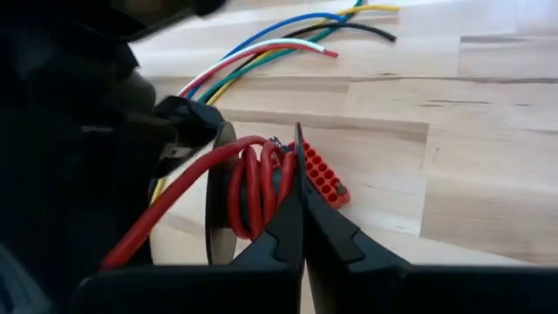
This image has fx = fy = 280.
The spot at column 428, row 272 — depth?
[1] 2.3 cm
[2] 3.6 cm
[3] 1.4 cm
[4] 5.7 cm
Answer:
[2]
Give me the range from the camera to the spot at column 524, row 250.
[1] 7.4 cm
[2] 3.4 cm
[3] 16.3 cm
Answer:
[3]
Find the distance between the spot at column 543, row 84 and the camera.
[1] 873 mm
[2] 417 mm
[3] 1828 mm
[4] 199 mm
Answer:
[4]
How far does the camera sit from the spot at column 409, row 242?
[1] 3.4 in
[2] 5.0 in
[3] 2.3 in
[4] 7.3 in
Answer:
[4]
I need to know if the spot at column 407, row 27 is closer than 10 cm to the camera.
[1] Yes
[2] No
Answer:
[2]
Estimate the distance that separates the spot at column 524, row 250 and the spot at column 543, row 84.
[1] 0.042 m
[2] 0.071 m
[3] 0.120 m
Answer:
[3]
